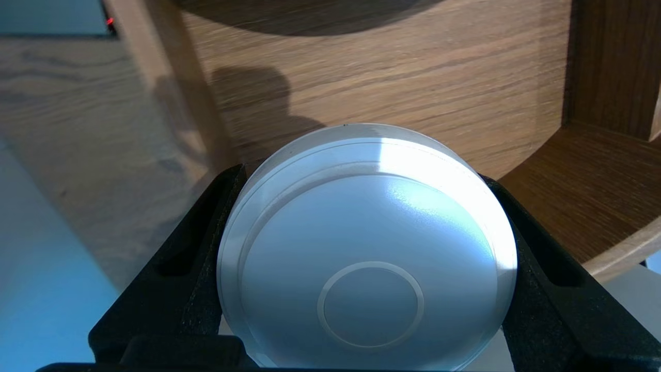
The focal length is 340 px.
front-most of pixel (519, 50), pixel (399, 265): pixel (399, 265)
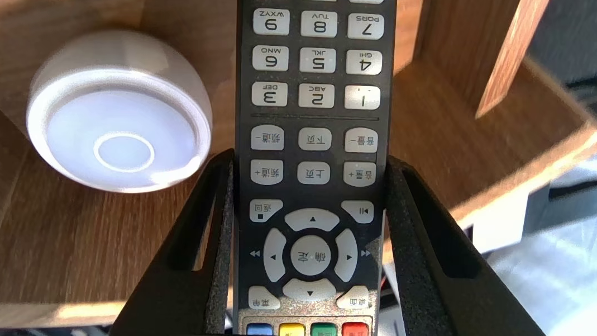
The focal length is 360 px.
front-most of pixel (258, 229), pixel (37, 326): pixel (258, 229)
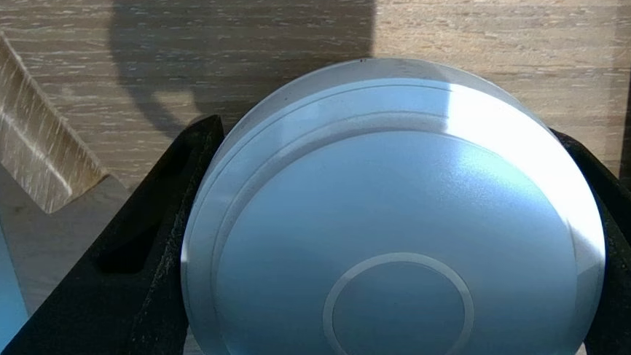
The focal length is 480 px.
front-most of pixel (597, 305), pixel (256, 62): pixel (597, 305)
